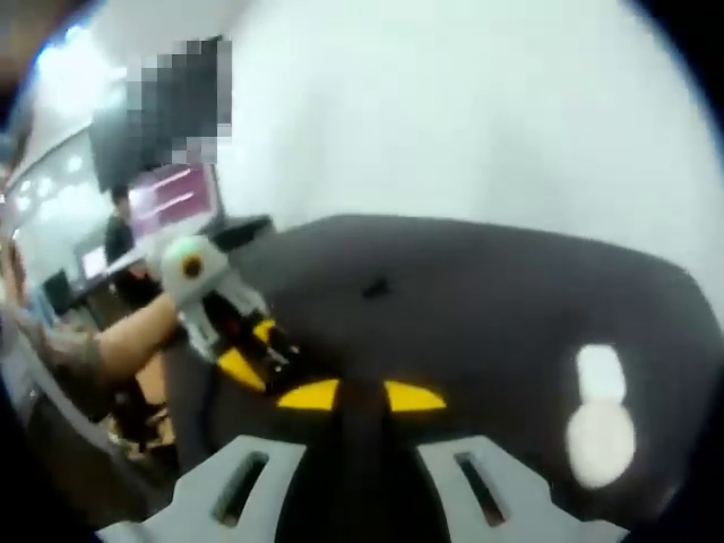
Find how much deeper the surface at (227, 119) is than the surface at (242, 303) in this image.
28.7 centimeters

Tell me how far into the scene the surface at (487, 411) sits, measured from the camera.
12.8 centimeters

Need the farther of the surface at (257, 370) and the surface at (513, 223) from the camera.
the surface at (513, 223)

